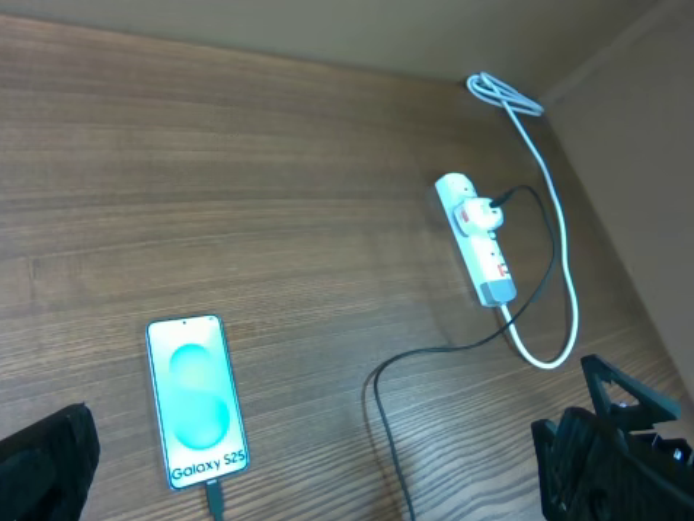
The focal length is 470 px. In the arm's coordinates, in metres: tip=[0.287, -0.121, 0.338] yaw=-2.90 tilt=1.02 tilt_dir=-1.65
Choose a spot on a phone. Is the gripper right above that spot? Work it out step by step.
Phone: pixel (204, 441)
Spot straight below the gripper: (126, 489)
Offset right in the image ≈ 0.056 m
Offset up in the image ≈ 0.039 m
Image right, in the arm's axes = (cos(yaw), sin(yaw)) = (cos(-2.90), sin(-2.90)) = (-0.971, -0.239)
Image up, in the arm's axes = (-sin(yaw), cos(yaw)) = (0.239, -0.971)
Move = offset right × image right + offset up × image up = 0.056 × (-0.971, -0.239) + 0.039 × (0.239, -0.971) = (-0.045, -0.051) m
Target = tip + move = (0.287, -0.121) + (-0.045, -0.051) = (0.242, -0.172) m
Distance to move = √((-0.045)² + (-0.051)²) = 0.068 m
Lined up (within 0.02 m)? 0.068 ≥ 0.02, so no
